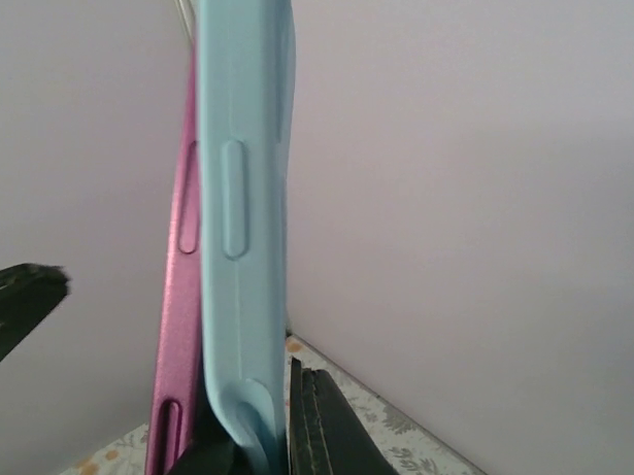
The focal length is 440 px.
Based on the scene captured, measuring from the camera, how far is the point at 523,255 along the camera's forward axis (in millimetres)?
399

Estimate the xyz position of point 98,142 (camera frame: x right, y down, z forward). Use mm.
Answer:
(-338, -147, 652)

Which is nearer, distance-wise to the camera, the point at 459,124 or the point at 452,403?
the point at 459,124

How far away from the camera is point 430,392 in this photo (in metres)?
0.60

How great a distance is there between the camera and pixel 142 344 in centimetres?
76.6

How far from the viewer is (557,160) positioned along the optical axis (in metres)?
0.34

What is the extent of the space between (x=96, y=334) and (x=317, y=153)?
0.48m

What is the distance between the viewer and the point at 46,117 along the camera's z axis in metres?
0.60

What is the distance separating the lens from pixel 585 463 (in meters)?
0.44

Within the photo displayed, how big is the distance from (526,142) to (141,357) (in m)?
0.70

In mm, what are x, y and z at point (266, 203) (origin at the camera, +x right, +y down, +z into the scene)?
(-8, -5, 65)

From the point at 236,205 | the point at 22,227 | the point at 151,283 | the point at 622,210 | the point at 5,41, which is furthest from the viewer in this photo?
the point at 151,283

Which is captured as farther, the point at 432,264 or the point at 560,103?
the point at 432,264

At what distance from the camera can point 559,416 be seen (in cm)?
44.1

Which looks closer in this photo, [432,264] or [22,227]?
[432,264]

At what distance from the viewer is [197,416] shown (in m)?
0.07

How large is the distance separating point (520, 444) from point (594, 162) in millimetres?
331

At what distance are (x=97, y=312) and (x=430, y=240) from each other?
1.804 ft

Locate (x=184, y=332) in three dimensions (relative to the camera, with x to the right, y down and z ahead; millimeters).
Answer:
(-21, 15, 69)

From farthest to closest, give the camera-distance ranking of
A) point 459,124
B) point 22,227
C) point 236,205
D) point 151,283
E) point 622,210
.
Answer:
point 151,283, point 22,227, point 459,124, point 622,210, point 236,205

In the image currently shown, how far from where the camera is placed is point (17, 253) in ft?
2.03

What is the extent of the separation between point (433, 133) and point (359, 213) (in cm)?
17.2

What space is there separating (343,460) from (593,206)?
13.38 inches
